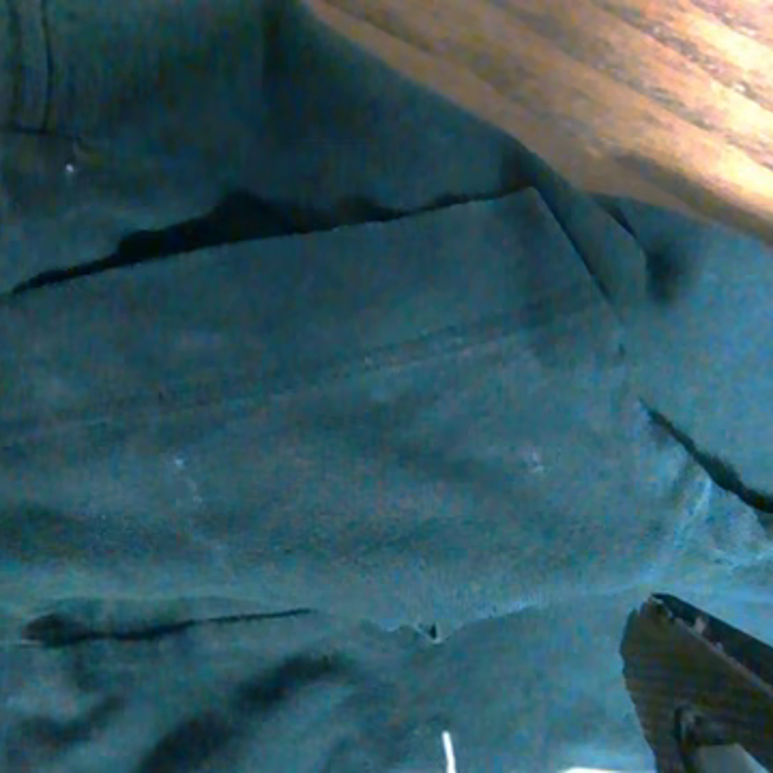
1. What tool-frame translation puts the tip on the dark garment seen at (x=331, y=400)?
7 millimetres to the right, 4 millimetres up, 62 millimetres forward
